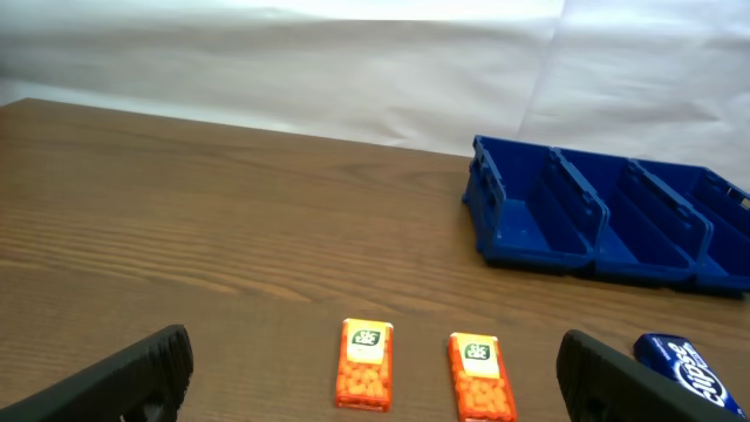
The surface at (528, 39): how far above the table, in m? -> Its height is 0.182 m.
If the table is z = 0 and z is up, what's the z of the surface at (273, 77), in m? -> Its height is 0.086 m.
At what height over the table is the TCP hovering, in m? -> The drop is 0.161 m.
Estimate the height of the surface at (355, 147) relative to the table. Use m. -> Its height is 0.000 m.
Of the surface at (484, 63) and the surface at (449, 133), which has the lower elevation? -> It's the surface at (449, 133).
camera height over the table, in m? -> It's 0.244 m up.
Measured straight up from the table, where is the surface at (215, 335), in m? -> Its height is 0.000 m.
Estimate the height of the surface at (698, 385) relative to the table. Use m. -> Its height is 0.027 m.
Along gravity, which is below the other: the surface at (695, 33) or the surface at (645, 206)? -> It's the surface at (645, 206).
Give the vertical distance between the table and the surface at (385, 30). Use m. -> Its height is 0.168 m.
